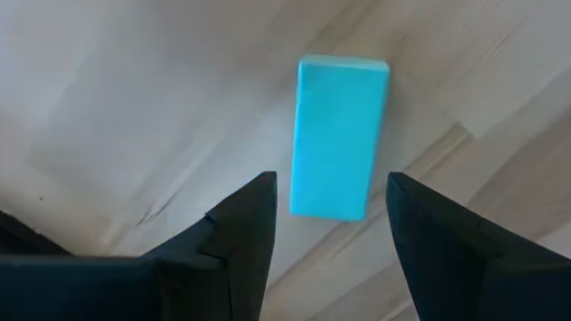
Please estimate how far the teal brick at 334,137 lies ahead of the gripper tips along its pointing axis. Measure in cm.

1.9 cm more.

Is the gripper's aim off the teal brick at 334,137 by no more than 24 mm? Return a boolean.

true

